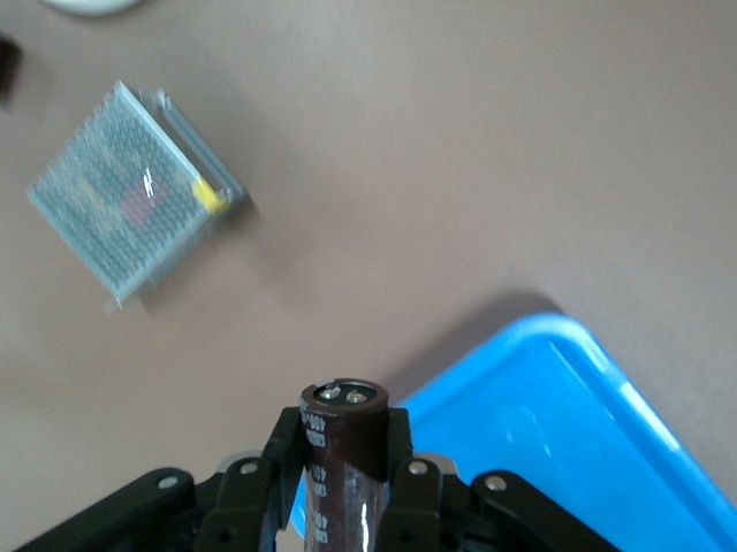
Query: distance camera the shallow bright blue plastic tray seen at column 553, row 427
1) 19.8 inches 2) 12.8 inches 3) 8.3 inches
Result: 2
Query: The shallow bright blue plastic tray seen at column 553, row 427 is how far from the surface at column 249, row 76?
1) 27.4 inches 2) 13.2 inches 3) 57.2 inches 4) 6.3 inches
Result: 2
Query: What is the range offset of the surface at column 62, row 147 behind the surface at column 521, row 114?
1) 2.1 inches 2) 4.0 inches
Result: 1
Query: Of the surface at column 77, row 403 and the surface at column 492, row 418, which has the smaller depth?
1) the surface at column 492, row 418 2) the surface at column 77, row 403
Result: 1
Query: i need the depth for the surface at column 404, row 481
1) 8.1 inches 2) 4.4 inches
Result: 2
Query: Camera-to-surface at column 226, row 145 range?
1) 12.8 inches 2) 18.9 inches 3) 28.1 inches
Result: 1
